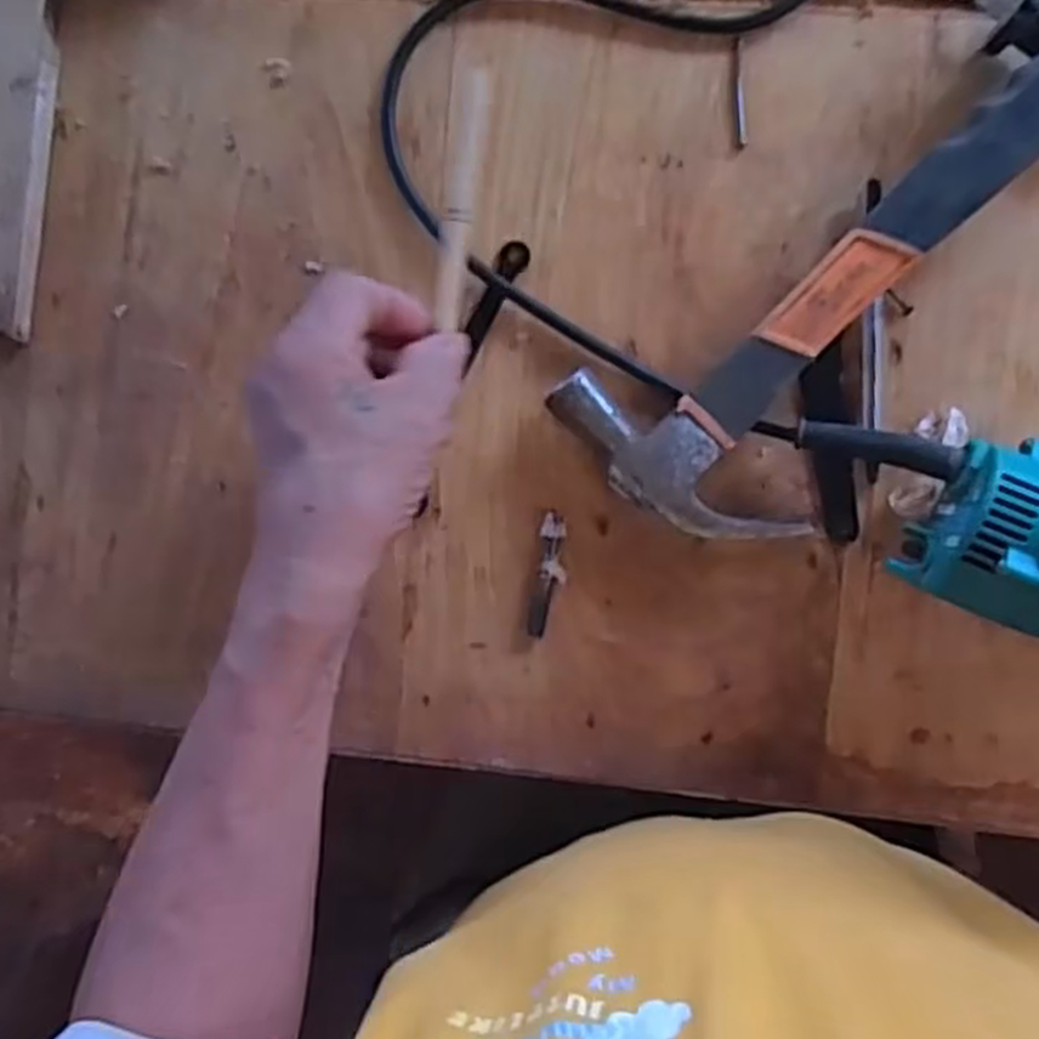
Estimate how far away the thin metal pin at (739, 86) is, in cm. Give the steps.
Endpoints: (736, 37), (741, 149)
True span ≈ 5.4 cm
Span in pixels = √((741 − 736)² + (149 − 37)²) = 112 px
Focal length ≈ 960 px
Distance from the camera = focal length × true span / span in pixels = 960 × 5.4 / 112 = 46.3 cm
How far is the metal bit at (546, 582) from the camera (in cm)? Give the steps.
Endpoints: (556, 511), (538, 639)
True span ≈ 6.4 cm
Span in pixels = √((556 − 538)² + (639 − 511)²) = 129 px
Distance from the camera = focal length × true span / span in pixels = 960 × 6.4 / 129 = 47.6 cm
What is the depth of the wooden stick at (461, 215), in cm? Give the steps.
Endpoints: (480, 66), (442, 332)
True span ≈ 12.0 cm
Span in pixels = √((480 − 442)² + (332 − 66)²) = 269 px
Distance from the camera = focal length × true span / span in pixels = 960 × 12.0 / 269 = 42.8 cm
